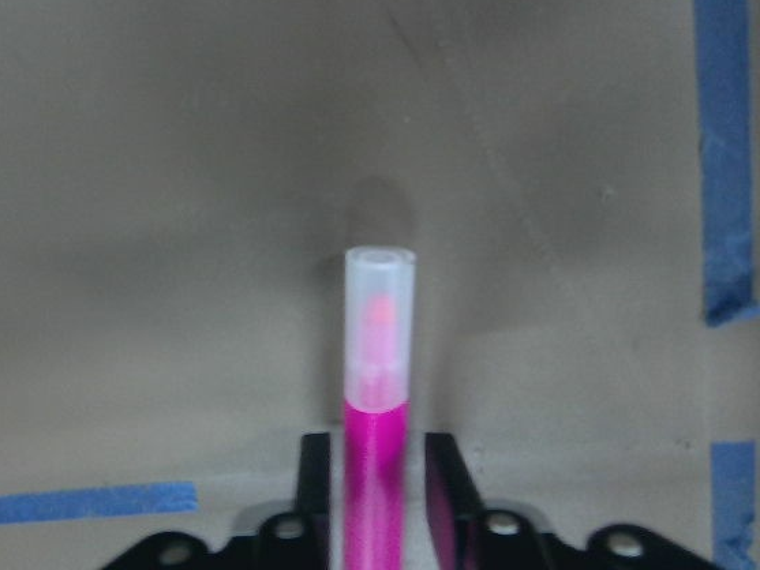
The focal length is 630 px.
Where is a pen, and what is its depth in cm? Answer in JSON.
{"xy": [380, 273], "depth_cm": 14.5}
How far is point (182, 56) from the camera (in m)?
0.14
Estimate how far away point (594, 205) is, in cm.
14.0
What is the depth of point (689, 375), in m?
0.15
